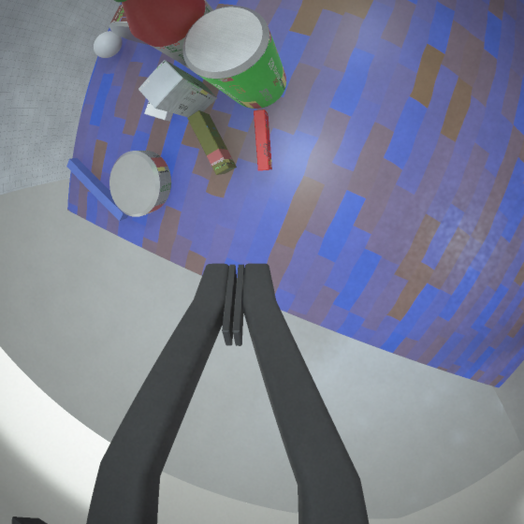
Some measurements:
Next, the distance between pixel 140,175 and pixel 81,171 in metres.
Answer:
0.137
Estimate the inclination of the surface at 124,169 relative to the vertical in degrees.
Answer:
90
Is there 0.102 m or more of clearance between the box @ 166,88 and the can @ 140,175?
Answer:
No.
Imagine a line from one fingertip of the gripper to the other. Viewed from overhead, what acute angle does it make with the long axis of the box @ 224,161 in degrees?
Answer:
64
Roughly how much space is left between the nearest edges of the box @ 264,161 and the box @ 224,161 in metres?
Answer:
0.029
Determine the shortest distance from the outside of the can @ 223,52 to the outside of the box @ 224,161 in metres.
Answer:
0.035
